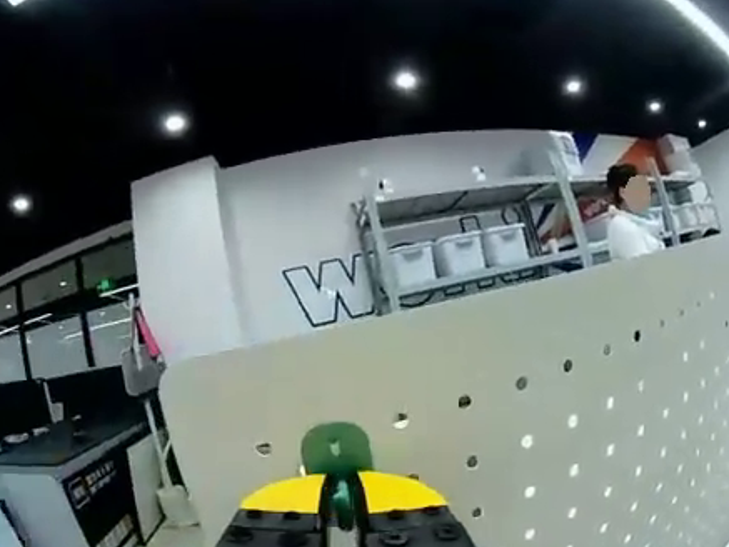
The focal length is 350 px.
Q: What is the depth value of the point at (419, 499)? (Unit: m) Leave out the unit.
A: 0.08
Q: Depth difference? the white back wall near (291, 234) vs. the point at (504, 230). (Unit: m) Leave out the unit.
A: 0.46
Q: depth of the point at (349, 317)
(Unit: m) Leave out the unit.
A: 2.55
Q: How far apart, point to point, are the white back wall near (291, 234) and the point at (504, 230)? (Unit: m) Leave out the unit.
A: 1.52
